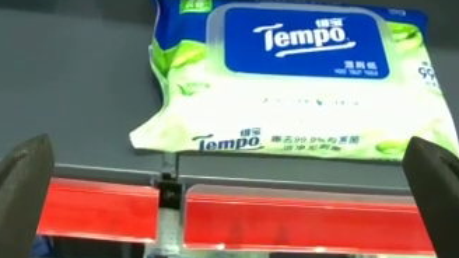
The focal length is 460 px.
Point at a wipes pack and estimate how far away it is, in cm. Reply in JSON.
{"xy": [297, 77], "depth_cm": 27.1}
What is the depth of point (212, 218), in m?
0.295
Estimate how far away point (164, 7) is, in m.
0.326
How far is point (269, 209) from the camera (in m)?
0.295
